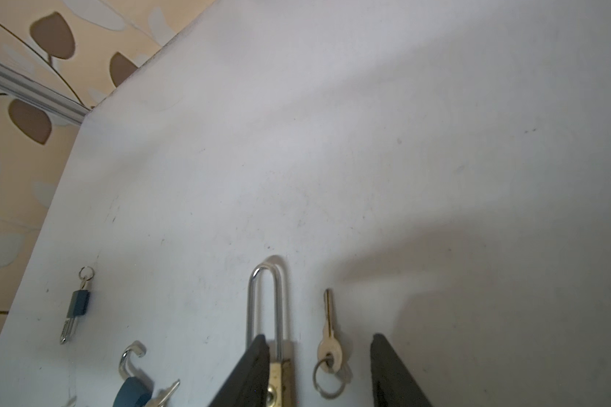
**Question:** Which fits the blank to make this true, farther from or closer to: 'the blue padlock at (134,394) is ___ the camera than the key at (329,347)'?
**Answer:** farther from

**Question:** Would the left-right distance between the blue padlock and the key at (329,347) start shrinking if the blue padlock rolled toward the left of the picture?
**Answer:** no

**Question:** With a horizontal ruler's zero at the left edge of the photo, which has the smaller reading, the blue padlock or the key at (329,347)?
**Answer:** the blue padlock

**Question:** Sorting items by how far they are from the camera, farthest first, does the blue padlock come after the key at (329,347)?
**Answer:** no

